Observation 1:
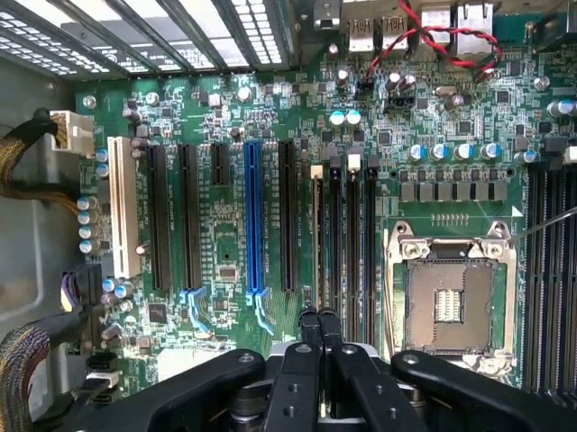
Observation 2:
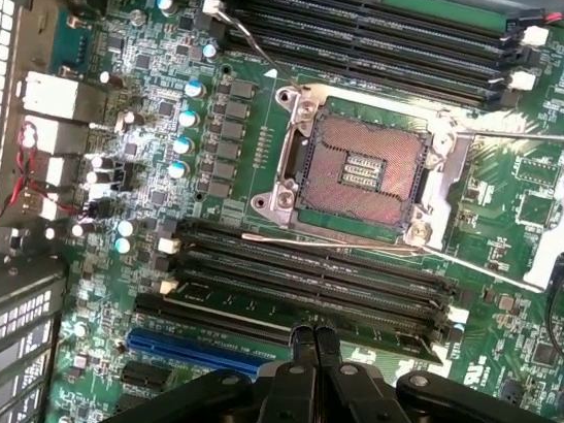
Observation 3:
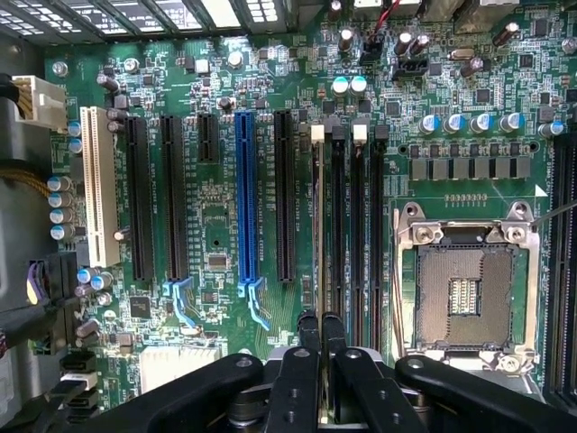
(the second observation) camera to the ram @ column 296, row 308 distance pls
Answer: 211mm
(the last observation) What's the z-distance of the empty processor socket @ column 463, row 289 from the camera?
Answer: 190mm
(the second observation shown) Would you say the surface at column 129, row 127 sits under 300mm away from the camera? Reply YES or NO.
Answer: YES
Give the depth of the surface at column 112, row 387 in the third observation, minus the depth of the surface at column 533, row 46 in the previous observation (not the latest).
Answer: 28mm
